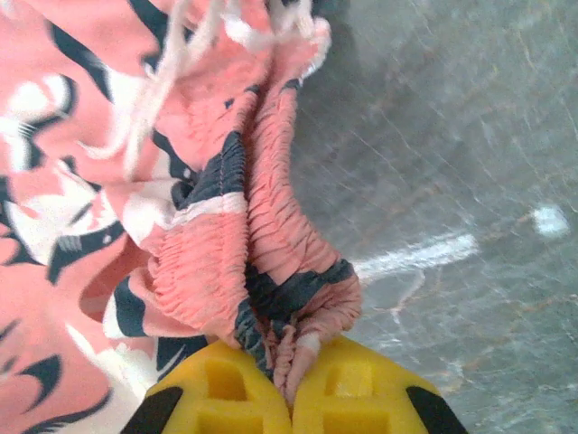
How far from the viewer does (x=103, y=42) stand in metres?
0.182

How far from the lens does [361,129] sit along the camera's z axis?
17.6 cm

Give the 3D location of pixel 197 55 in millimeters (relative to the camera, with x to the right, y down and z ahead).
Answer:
(-46, -76, 169)

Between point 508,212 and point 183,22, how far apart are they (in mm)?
180

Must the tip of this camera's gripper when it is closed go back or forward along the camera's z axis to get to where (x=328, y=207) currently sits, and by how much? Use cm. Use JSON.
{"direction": "forward", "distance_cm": 10.2}

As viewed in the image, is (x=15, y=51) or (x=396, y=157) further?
(x=15, y=51)

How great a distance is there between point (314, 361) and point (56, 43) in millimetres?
219

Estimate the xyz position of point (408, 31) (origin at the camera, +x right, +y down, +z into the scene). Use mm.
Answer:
(51, -81, 155)

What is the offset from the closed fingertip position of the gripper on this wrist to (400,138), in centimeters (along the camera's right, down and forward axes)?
(5.2, -7.2, 7.9)

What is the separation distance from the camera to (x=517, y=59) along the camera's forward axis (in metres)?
0.147

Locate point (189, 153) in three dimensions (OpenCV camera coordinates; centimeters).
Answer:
(-5.3, -3.1, 18.2)

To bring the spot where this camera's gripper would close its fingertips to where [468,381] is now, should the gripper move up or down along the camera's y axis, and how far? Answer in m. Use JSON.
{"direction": "down", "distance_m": 0.065}

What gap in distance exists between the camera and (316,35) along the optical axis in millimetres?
157

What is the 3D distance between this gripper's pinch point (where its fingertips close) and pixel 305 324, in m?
0.014

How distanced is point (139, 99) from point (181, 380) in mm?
168

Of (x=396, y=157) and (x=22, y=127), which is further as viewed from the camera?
(x=22, y=127)

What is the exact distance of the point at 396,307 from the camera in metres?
0.206

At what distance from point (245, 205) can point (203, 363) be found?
0.038 m

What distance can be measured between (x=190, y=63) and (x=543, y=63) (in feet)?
0.515

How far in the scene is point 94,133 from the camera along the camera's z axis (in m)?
0.210

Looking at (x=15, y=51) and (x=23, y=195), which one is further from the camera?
(x=23, y=195)

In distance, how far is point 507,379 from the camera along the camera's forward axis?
20.2 centimetres

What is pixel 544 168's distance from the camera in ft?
0.521

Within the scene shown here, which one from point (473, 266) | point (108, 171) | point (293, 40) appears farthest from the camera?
point (108, 171)

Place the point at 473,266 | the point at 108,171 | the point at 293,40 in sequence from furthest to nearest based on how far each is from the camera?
1. the point at 108,171
2. the point at 473,266
3. the point at 293,40

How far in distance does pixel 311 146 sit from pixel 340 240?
2.18 inches

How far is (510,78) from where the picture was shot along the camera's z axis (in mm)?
150
